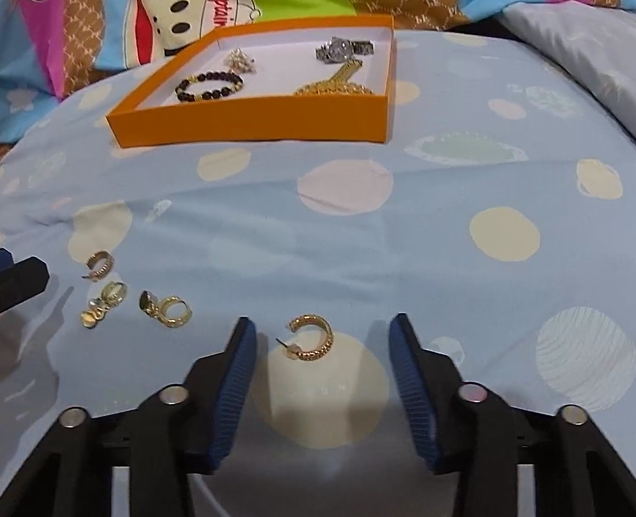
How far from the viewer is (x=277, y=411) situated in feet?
0.381

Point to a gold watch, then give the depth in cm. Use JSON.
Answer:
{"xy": [333, 82], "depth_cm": 25.0}

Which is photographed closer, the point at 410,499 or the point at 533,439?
the point at 533,439

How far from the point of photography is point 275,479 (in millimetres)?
101

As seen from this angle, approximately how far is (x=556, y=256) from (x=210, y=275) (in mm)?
159

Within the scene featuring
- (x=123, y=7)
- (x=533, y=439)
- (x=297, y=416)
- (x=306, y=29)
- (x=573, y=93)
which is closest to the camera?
(x=533, y=439)

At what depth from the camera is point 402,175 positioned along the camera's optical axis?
0.594ft

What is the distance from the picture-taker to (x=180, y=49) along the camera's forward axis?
1.340ft

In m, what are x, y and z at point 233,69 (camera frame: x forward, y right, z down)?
(0.305, -0.084, -0.182)

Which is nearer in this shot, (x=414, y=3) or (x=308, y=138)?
(x=308, y=138)

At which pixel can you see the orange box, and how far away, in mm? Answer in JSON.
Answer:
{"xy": [253, 129], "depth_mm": 212}

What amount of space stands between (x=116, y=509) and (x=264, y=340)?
0.094m

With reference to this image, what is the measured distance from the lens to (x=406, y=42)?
12.36 inches

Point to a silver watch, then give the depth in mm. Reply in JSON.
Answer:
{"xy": [344, 49], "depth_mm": 287}

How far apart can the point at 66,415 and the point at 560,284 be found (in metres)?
0.179

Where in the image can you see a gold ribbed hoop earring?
[312, 338]

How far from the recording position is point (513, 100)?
22.1 centimetres

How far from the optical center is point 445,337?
0.407 feet

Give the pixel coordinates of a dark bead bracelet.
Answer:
(210, 85)

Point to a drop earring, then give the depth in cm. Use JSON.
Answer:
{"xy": [104, 302], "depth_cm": 15.5}

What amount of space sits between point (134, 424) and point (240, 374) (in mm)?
38

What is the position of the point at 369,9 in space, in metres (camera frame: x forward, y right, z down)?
(0.382, 0.067, -0.327)

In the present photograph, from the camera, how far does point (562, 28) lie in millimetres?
247
